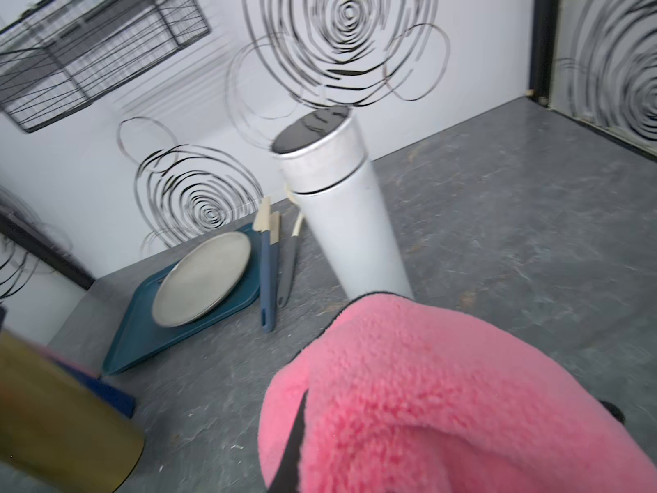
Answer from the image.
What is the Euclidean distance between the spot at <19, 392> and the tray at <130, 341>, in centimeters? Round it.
30cm
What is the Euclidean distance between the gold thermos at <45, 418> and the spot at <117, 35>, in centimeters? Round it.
53cm
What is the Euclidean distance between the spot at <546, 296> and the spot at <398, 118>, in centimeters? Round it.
43cm
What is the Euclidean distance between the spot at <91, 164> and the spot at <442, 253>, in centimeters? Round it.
76cm
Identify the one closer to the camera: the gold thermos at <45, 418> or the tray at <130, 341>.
the gold thermos
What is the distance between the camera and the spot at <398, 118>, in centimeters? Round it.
57cm
